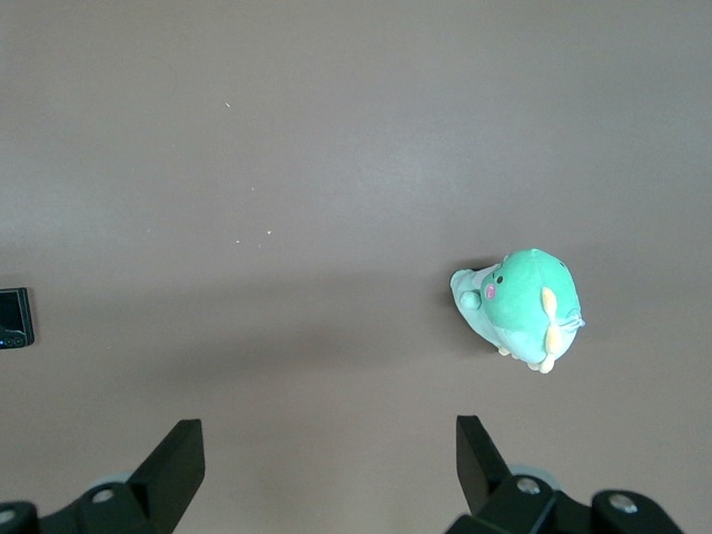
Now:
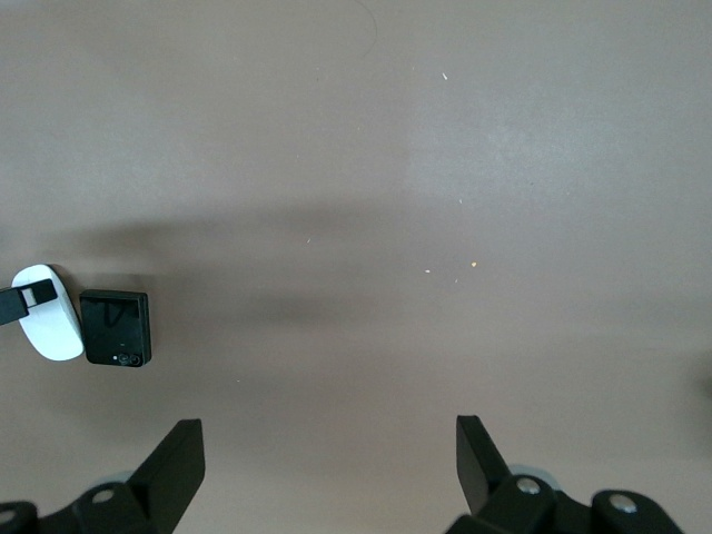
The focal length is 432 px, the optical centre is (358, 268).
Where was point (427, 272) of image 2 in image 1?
[237, 242]
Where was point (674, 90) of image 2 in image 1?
[376, 102]
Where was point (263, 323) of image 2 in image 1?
[122, 298]
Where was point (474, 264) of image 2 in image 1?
[269, 232]
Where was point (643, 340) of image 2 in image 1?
[394, 272]
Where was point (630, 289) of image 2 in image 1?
[378, 237]
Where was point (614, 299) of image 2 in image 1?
[369, 245]
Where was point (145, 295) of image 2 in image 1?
[23, 288]
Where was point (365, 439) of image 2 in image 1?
[213, 379]
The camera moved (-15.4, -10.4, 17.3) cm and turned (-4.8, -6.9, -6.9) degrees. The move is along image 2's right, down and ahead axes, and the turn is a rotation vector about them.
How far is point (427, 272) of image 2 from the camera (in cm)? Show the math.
In image 1: (237, 242)
Lens distortion: small
Corrected for the turn = (237, 242) rotated by (4.8, 6.9, 6.9) degrees = (297, 195)
Shift in x = 297 - 427 = -130 px
Pixels from centre = 297 - 358 = -61 px
Depth = (focal length * move right - pixels from centre * move ahead) / shift = (432 * (-15.4) - (-61) * 17.3) / (-130) = (-6652.8 - (-1055.3)) / (-130) = -5597.5 / (-130) = 43.1 cm
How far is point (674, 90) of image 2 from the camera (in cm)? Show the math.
In image 1: (376, 102)
Lens distortion: small
Corrected for the turn = (376, 102) rotated by (4.8, 6.9, 6.9) degrees = (453, 63)
Shift in x = 453 - 674 = -221 px
Pixels from centre = 453 - 358 = 95 px
Depth = (focal length * move right - pixels from centre * move ahead) / shift = (432 * (-15.4) - 95 * 17.3) / (-221) = (-6652.8 - 1643.5) / (-221) = -8296.3 / (-221) = 37.5 cm
